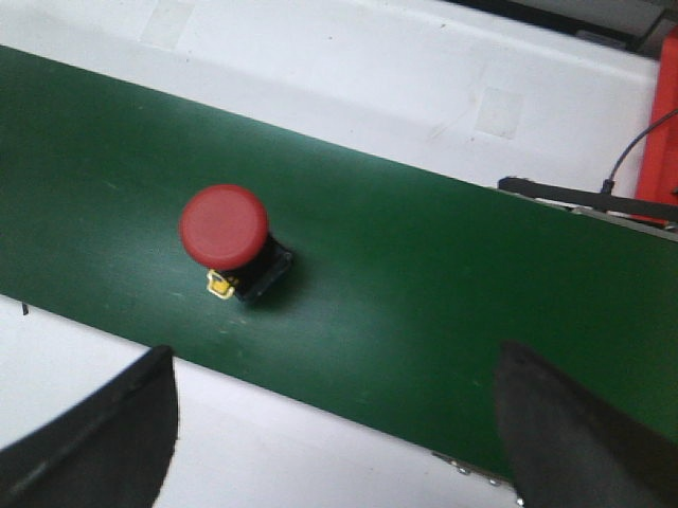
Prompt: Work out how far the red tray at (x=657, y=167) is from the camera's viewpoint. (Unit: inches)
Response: Approx. 13.8 in.

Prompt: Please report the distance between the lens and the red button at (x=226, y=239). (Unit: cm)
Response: Approx. 21.9 cm.

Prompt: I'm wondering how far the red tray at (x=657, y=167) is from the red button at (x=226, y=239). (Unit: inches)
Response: Approx. 11.6 in.

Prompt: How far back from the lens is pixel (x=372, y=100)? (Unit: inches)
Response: Approx. 16.1 in.

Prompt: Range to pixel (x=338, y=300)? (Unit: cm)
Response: Approx. 28.6 cm.

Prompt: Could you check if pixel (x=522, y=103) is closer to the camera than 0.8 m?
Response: Yep.

